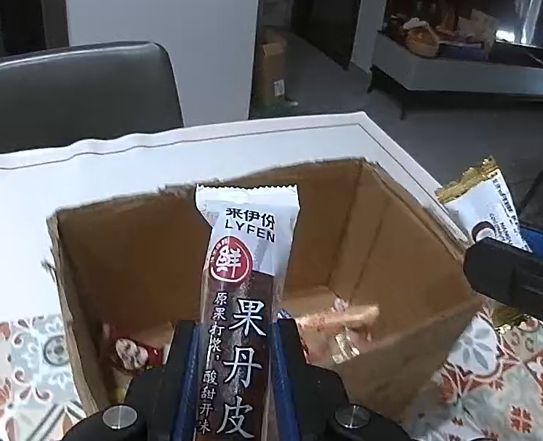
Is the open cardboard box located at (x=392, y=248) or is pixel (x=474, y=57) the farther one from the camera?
pixel (x=474, y=57)
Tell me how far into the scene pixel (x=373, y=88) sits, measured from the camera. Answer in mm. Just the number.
2656
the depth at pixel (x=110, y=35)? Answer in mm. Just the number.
1193
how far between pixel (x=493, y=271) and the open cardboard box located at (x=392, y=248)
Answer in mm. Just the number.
203
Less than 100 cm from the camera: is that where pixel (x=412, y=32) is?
no
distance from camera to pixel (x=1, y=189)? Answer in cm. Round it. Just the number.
49
